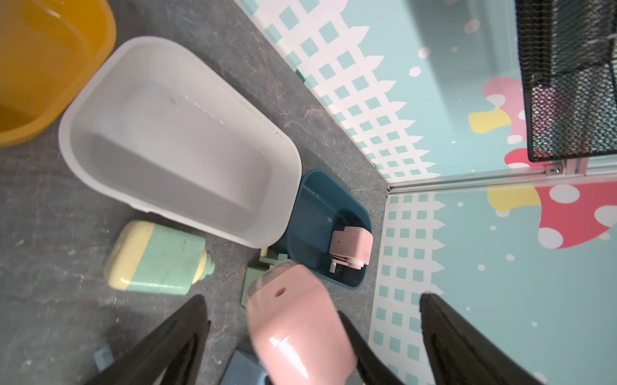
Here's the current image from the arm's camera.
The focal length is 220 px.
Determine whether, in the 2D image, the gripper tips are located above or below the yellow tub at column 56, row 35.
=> below
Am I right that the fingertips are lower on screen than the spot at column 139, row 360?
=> no
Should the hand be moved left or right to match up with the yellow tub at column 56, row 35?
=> left
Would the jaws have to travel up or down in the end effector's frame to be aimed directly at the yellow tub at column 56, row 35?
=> up
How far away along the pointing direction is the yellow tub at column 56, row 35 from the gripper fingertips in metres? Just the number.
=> 0.186
